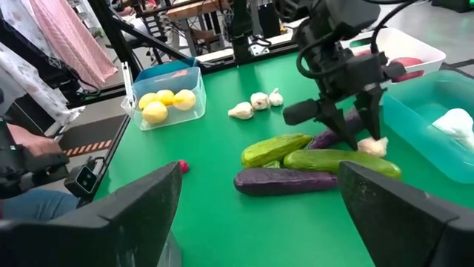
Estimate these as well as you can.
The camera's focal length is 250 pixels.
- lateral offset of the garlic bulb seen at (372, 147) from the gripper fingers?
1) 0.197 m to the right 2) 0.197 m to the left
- 1
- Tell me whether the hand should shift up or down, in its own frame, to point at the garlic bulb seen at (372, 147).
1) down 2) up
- 1
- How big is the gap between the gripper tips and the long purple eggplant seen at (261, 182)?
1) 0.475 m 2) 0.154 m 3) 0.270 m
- 3
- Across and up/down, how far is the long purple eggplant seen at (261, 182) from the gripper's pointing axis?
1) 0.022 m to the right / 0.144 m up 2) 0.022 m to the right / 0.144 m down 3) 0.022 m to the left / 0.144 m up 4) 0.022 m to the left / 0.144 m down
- 2
